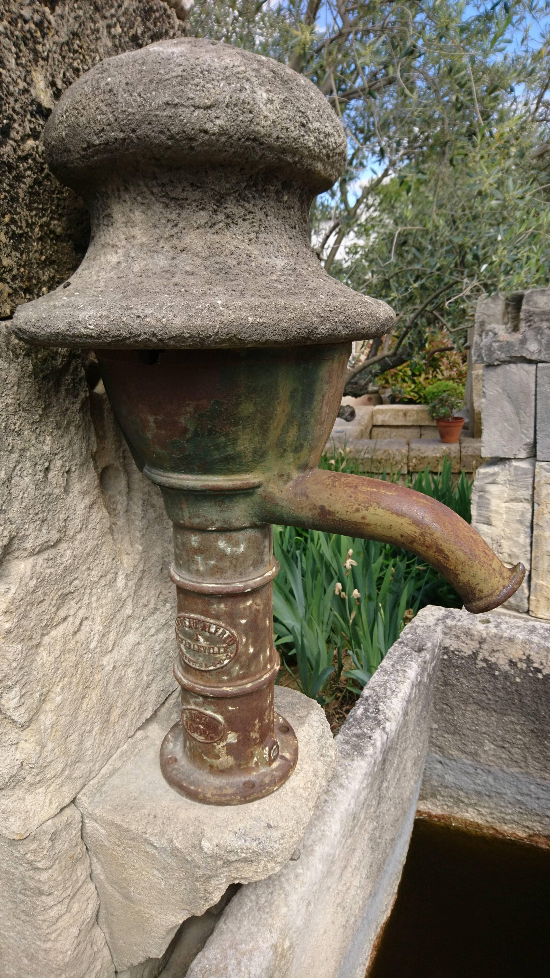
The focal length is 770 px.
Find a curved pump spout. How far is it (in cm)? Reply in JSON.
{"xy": [397, 529], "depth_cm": 83.4}
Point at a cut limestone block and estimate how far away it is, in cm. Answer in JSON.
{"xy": [188, 835], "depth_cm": 96.8}
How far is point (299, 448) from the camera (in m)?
0.881
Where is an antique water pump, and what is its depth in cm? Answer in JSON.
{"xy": [226, 368], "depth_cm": 79.4}
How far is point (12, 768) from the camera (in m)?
0.910
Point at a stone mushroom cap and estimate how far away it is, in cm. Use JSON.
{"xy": [196, 205], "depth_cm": 79.6}
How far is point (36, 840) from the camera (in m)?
0.942
